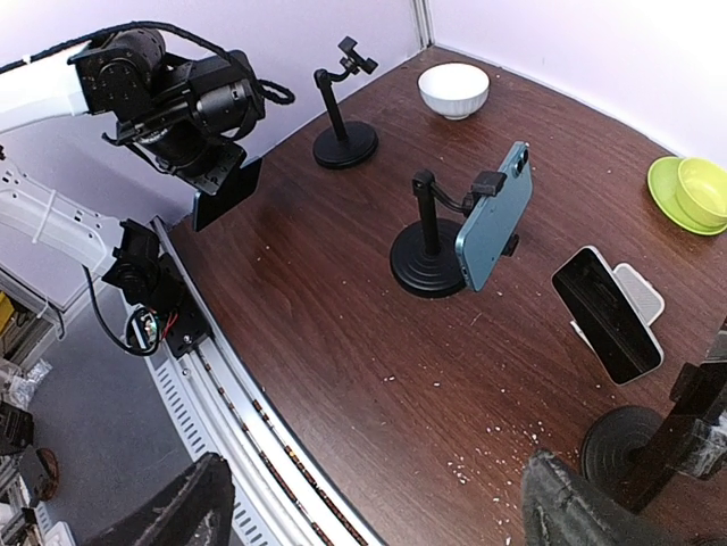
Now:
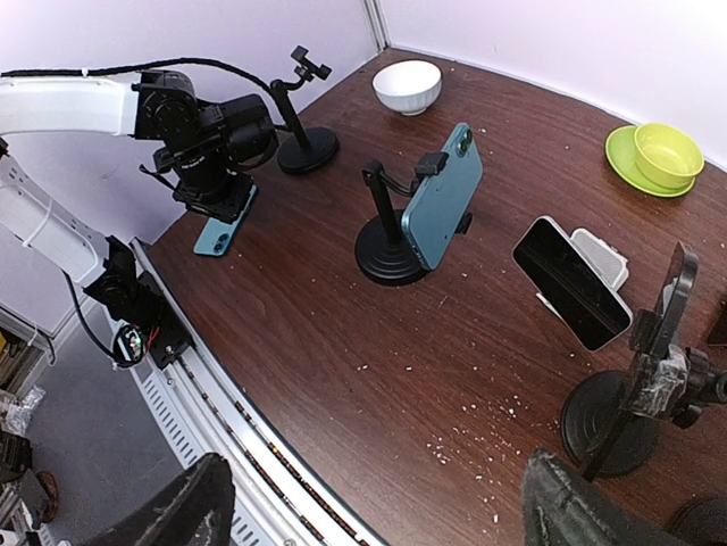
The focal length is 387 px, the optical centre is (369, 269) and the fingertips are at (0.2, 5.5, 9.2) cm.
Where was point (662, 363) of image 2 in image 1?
[714, 429]
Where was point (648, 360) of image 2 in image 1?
[701, 425]
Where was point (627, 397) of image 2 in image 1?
[677, 458]
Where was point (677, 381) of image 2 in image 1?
[724, 448]
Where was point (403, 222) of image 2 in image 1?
[458, 243]
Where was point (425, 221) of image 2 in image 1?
[478, 242]
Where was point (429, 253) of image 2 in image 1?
[477, 275]
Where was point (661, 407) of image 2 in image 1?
[705, 470]
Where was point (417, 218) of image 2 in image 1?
[471, 240]
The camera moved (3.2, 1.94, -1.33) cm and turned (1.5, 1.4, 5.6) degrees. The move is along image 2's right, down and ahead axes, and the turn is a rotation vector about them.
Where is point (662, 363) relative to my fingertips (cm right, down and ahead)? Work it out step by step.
Match in image 1: (714, 429)
Lens distortion: too large to triangulate
Depth by eye ≈ 12.8 cm
Right of the camera ≈ 12.5 cm
Down from the camera ≈ 4.0 cm
Offset = (right, down, depth) - fingertips = (12.5, 4.0, 12.8) - (0.2, 5.5, 9.2) = (12.3, -1.5, 3.6) cm
Between the fingers? no
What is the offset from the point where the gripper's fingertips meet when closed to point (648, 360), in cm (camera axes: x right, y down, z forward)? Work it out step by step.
Match in image 1: (701, 425)
Lens distortion: too large to triangulate
Depth by eye ≈ 13.2 cm
Right of the camera ≈ 11.9 cm
Down from the camera ≈ 3.8 cm
Offset = (right, down, depth) - fingertips = (11.9, 3.8, 13.2) - (0.2, 5.5, 9.2) = (11.7, -1.7, 4.0) cm
Between the fingers? no
